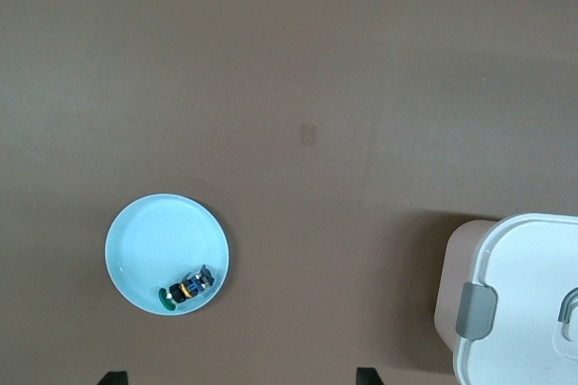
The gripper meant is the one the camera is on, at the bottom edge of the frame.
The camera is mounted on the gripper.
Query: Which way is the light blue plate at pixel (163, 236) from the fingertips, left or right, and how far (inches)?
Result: left: 5.9
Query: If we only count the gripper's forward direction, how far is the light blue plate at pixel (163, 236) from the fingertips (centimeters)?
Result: 42.2
